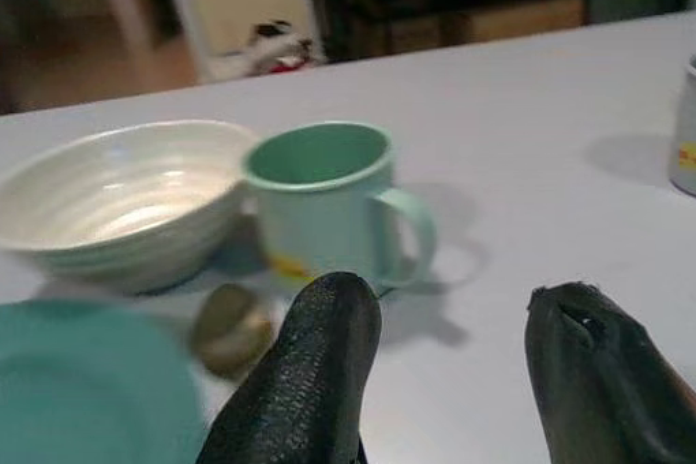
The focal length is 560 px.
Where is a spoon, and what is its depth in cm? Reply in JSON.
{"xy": [231, 326], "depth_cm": 28.6}
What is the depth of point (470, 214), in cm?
37.5
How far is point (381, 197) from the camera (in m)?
0.262
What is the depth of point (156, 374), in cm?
23.6
